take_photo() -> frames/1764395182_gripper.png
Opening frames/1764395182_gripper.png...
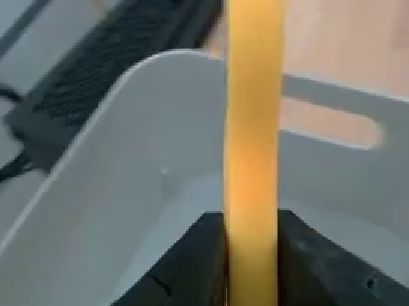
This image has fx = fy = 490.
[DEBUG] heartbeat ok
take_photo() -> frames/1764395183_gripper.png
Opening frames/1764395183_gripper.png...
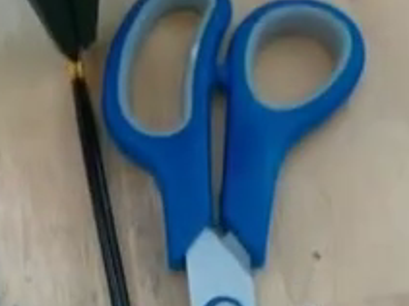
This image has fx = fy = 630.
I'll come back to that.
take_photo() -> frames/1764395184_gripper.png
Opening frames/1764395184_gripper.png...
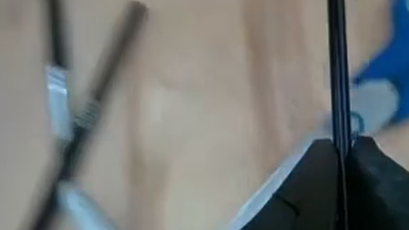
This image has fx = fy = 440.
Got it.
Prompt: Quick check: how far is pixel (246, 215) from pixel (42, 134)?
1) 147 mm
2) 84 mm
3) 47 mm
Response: 2

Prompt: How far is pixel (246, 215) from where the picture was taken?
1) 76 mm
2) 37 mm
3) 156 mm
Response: 3

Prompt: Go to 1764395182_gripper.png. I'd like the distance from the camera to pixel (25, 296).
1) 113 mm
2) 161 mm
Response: 2

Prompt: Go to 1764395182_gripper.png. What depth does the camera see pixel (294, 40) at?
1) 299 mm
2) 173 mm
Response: 1

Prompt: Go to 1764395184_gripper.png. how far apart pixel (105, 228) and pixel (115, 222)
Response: 3 mm

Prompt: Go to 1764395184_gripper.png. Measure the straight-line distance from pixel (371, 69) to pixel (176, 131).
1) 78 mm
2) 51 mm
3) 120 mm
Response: 1

